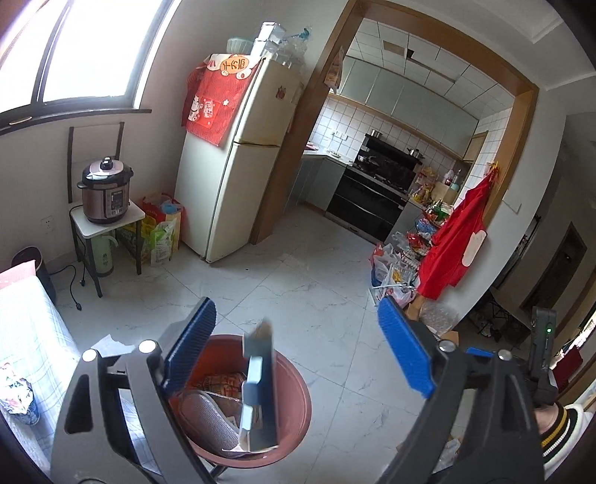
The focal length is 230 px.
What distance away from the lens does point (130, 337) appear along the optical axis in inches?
33.23

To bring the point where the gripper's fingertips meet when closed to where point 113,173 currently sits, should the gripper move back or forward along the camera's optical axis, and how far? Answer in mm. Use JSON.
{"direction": "forward", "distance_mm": 616}

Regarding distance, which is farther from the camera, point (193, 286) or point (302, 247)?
point (302, 247)

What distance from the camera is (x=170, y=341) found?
87 millimetres

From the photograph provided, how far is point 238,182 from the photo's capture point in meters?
1.352

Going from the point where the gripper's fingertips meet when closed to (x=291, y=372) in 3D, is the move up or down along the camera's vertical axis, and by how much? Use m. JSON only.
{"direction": "down", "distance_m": 0.221}

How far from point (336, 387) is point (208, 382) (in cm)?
98.5

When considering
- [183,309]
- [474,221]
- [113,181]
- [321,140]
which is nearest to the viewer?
[113,181]

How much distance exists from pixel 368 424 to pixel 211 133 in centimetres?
187.2

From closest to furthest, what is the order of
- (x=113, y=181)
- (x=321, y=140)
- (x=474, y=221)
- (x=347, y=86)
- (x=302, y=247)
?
(x=113, y=181), (x=474, y=221), (x=302, y=247), (x=347, y=86), (x=321, y=140)

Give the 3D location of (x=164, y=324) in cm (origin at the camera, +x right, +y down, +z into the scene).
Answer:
(-71.7, 45.4, 101.3)

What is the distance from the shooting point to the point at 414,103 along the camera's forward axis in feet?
7.984

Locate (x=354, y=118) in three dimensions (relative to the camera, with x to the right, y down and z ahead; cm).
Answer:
(85.2, -184.7, 308.1)

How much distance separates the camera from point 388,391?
1.136 meters

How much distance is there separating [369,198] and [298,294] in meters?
1.811

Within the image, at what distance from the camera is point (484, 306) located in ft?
7.063

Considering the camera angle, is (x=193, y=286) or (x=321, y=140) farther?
(x=321, y=140)

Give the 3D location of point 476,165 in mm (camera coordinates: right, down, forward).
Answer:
(1959, -814, 1863)

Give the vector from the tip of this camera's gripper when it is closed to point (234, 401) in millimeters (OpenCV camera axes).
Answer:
(-120, 270, 210)

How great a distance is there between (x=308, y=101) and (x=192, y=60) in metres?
0.883

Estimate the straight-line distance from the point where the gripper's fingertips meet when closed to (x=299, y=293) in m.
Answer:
1.591

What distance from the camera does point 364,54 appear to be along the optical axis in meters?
2.202

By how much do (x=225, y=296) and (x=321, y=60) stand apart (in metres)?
1.757

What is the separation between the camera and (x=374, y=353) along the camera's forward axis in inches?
55.06

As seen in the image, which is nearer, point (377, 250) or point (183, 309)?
point (183, 309)

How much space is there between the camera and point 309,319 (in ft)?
4.885

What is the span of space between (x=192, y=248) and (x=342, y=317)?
3.980 ft
